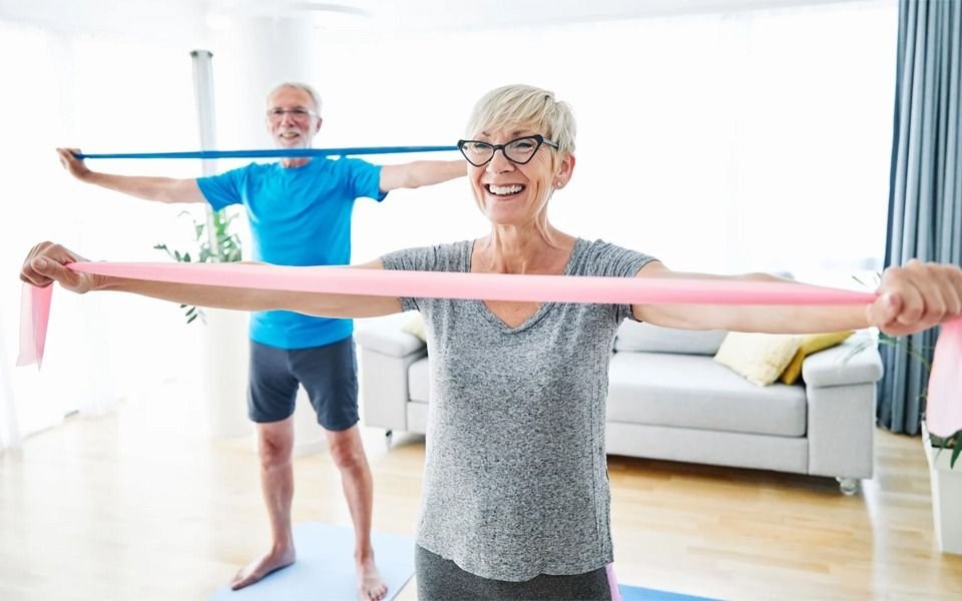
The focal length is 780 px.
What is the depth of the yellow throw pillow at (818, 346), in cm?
363.5
